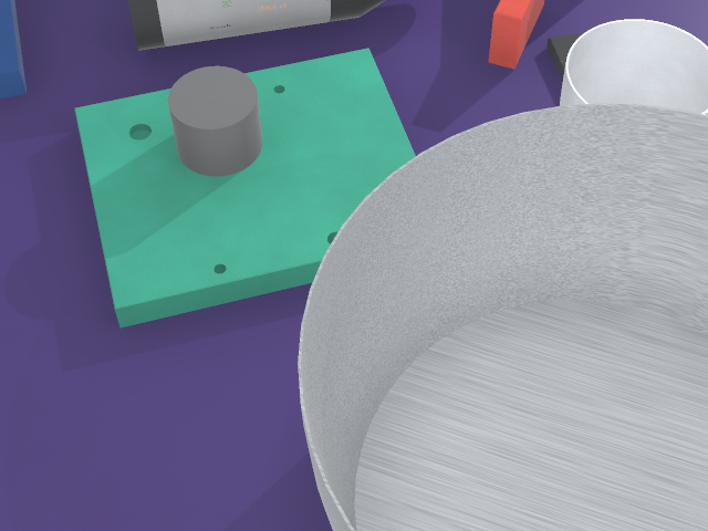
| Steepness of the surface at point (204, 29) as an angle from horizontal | 78° |
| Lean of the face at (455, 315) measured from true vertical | 16° |
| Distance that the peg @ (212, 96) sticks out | 3.4 centimeters |
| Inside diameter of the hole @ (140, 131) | 1.2 centimeters |
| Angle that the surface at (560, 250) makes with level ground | 77° |
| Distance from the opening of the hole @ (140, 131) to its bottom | 0.4 centimeters |
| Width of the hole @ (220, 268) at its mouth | 0.6 centimeters |
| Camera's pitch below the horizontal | 53° |
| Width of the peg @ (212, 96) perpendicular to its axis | 4.4 centimeters |
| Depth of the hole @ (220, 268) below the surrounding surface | 0.7 centimeters |
